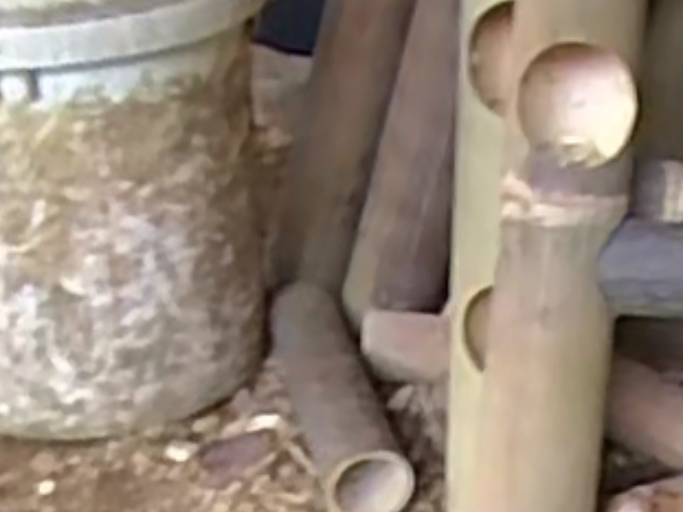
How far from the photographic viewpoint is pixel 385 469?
90.2cm

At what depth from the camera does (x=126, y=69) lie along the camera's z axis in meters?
0.884

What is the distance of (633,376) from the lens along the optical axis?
94.7 cm

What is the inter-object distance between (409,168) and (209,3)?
8.68 inches

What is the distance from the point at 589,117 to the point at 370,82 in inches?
11.40

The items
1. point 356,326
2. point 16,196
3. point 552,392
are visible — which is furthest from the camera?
point 356,326

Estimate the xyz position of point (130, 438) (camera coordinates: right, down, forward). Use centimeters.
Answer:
(-15.3, 13.3, 100.5)

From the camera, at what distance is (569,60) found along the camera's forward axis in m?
0.794

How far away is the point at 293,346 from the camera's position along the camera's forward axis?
1.028 m

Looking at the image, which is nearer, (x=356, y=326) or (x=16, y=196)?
(x=16, y=196)

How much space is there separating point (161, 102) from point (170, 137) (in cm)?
3.1

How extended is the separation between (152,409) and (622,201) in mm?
400

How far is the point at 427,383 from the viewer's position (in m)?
1.057

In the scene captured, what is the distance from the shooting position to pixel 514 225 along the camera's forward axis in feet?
2.626

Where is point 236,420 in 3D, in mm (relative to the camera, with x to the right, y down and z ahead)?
(-78, 122, 1017)

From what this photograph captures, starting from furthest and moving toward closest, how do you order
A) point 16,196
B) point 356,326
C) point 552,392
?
1. point 356,326
2. point 16,196
3. point 552,392

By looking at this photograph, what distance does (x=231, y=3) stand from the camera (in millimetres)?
922

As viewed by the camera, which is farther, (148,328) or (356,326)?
(356,326)

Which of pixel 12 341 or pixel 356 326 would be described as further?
pixel 356 326

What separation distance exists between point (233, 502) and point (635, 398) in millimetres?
284

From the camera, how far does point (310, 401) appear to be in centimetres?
98.7

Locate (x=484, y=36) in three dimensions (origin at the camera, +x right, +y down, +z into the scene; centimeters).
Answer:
(9.0, -13.8, 86.4)

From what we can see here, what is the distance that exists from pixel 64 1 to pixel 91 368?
10.28 inches
